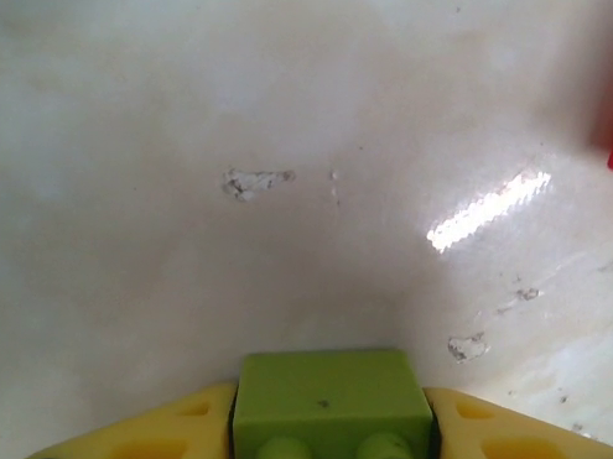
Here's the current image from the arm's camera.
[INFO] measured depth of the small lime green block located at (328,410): 7.6 centimetres
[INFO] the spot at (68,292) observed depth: 8.6 centimetres
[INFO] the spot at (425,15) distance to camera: 7.7 centimetres
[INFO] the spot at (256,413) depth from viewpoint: 7.6 centimetres
